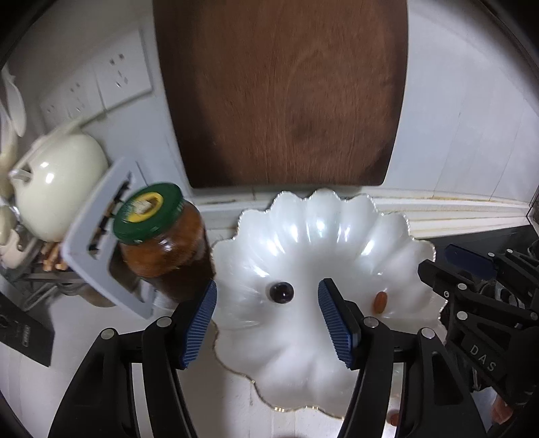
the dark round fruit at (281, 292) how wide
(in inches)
Around 1 in.
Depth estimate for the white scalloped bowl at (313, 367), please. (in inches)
Around 7 in.
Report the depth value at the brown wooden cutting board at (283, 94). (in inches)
Around 7 in.
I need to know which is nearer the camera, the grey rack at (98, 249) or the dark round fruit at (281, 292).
The grey rack.
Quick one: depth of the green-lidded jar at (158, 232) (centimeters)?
Around 16 cm.
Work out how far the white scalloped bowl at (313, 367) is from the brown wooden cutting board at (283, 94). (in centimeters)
Around 29 cm.
